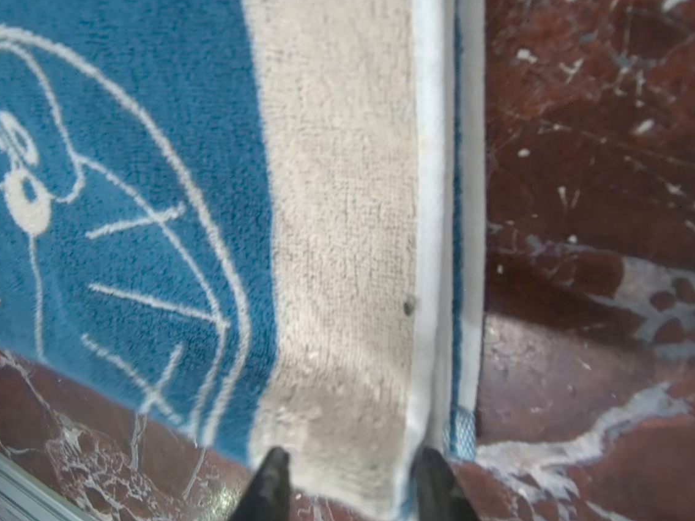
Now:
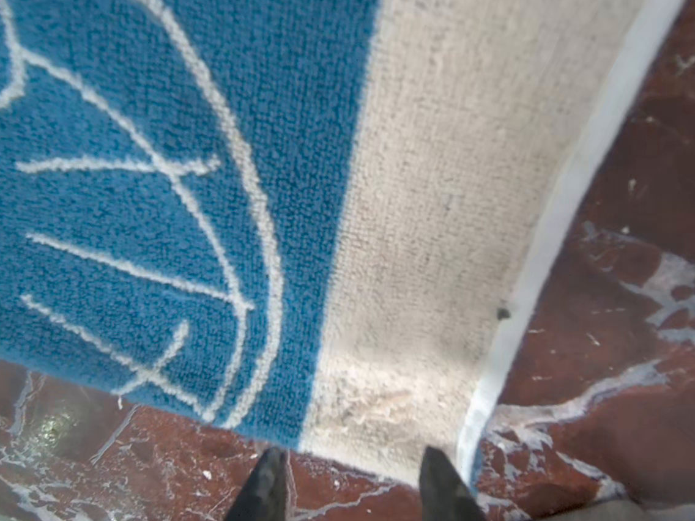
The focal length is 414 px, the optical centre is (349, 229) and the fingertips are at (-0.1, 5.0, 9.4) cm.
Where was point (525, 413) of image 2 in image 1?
[535, 452]
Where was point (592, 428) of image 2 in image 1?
[619, 473]
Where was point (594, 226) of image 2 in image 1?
[538, 239]
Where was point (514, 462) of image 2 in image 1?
[543, 514]
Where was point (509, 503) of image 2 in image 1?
out of view
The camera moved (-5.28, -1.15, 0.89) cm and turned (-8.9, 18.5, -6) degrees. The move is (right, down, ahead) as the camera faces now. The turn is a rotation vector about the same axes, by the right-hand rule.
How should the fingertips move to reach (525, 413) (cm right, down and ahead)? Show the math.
Match in image 1: (535, 452)
Lens distortion: small
Corrected for the turn = (535, 452) rotated by (8.9, -18.5, 6) degrees = (366, 371)
Parallax in x = 366 - 525 = -159 px
Pixels from centre = 366 - 349 = 17 px
Depth = (focal length * move right - pixels from centre * move ahead) / parallax = (414 * (-5.28) - 17 * 0.89) / (-159) = (-2185.92 - 15.13) / (-159) = -2201.05 / (-159) = 13.8 cm
Right of the camera ~ 5.9 cm
Down from the camera ~ 5.8 cm
From the fingertips = (right, down, depth) - fingertips = (5.9, 5.8, 13.8) - (-0.1, 5.0, 9.4) = (6.0, 0.8, 4.4) cm
Is that point where the fingertips would close? no
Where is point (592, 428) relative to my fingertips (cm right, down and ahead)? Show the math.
Match in image 1: (619, 473)
Lens distortion: small
Corrected for the turn = (619, 473) rotated by (8.9, -18.5, 6) degrees = (428, 385)
Parallax in x = 428 - 592 = -164 px
Pixels from centre = 428 - 349 = 79 px
Depth = (focal length * move right - pixels from centre * move ahead) / parallax = (414 * (-5.28) - 79 * 0.89) / (-164) = (-2185.92 - 70.31) / (-164) = -2256.23 / (-164) = 13.8 cm
Right of the camera ~ 8.1 cm
Down from the camera ~ 6.2 cm
From the fingertips = (right, down, depth) - fingertips = (8.1, 6.2, 13.8) - (-0.1, 5.0, 9.4) = (8.2, 1.2, 4.4) cm
Is that point where the fingertips would close? no
